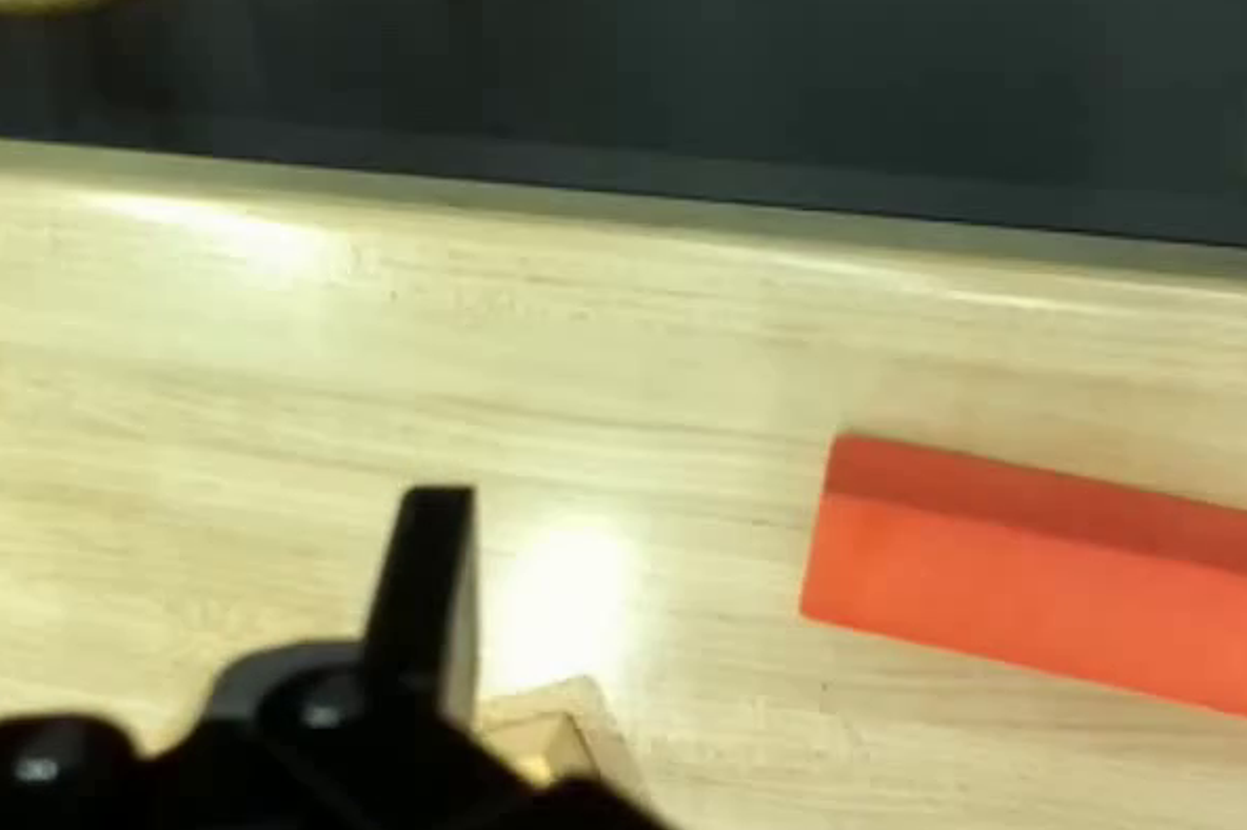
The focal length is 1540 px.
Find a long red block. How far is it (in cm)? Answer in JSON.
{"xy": [1127, 588], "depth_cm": 35.9}
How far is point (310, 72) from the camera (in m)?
1.57
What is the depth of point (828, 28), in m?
1.40
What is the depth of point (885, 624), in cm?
37.7
